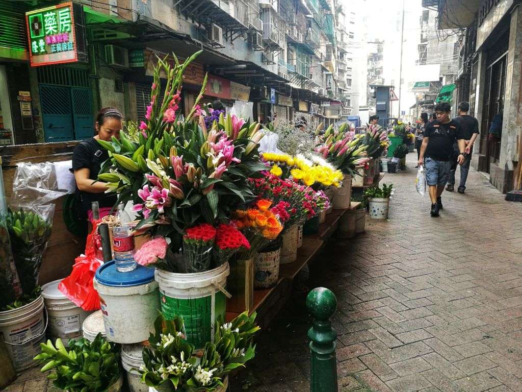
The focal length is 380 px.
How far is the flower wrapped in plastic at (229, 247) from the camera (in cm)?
214.3
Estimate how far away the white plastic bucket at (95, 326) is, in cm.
261.1
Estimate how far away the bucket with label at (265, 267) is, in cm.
290.8
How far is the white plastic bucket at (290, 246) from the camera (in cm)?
342.4
